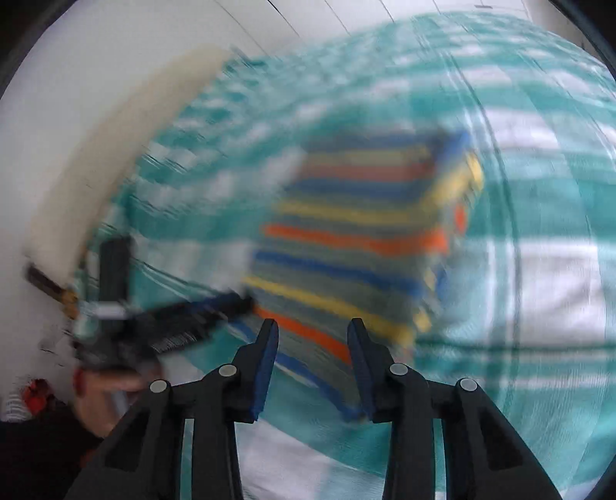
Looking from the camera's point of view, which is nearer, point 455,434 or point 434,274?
point 455,434

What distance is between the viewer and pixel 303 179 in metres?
0.26

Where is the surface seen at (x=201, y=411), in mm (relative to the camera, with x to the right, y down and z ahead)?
(-35, 47, 59)

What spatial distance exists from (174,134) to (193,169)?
28.1cm

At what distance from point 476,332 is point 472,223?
3.06 inches

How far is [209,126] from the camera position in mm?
723

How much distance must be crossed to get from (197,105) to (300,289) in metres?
1.04

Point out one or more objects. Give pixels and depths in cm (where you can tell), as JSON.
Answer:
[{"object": "striped garment", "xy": [362, 239], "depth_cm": 17.7}, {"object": "bed", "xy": [539, 250]}]

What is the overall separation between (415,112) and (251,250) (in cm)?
24.7

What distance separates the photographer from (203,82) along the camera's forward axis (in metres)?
0.92

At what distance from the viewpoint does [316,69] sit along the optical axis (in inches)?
24.17

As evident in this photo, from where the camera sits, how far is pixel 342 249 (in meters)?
0.18

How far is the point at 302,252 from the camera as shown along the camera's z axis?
0.671ft

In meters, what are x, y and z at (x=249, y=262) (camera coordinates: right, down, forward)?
(-0.063, -0.002, 0.235)

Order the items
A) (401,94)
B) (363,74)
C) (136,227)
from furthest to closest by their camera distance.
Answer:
(136,227), (363,74), (401,94)

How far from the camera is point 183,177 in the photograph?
59.3cm

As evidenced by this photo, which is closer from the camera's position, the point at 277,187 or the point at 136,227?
the point at 277,187

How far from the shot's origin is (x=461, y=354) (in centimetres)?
10.9
